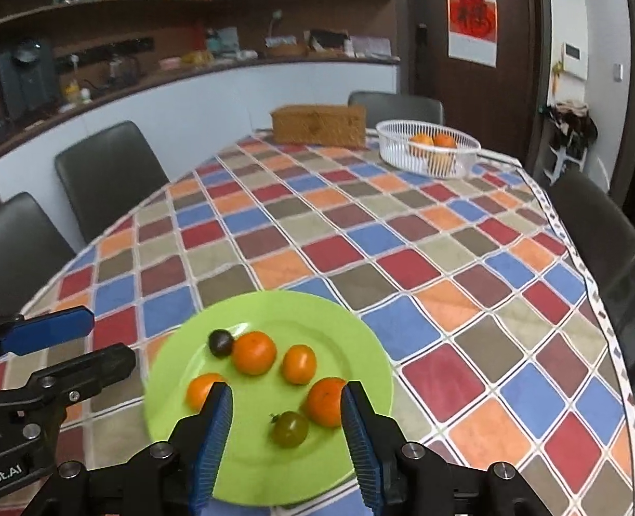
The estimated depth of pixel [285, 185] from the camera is 62.9 cm.
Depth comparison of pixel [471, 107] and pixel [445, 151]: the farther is pixel [471, 107].
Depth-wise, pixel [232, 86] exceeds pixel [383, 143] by 87.6 cm.
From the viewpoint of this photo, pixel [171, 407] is 23.6 cm away.
